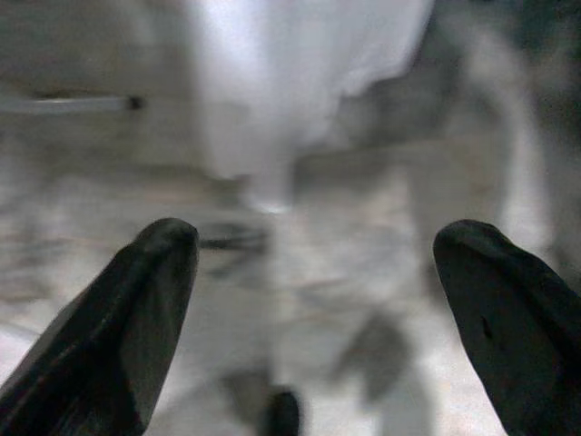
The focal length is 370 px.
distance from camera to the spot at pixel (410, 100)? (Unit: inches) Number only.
31.8
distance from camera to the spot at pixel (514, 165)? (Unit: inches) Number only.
31.2
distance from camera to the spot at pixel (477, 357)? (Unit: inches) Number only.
3.2
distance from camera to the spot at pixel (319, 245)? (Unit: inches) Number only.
28.2
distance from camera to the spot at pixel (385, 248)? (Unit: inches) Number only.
28.8
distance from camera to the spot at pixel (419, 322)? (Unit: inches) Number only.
26.8
